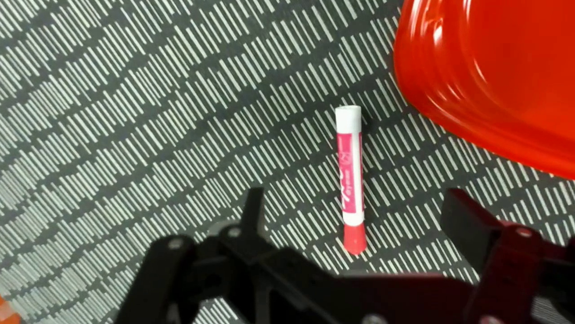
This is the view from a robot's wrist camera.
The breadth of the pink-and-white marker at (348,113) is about 1.6 cm.
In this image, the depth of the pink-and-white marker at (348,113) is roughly 23.4 cm.
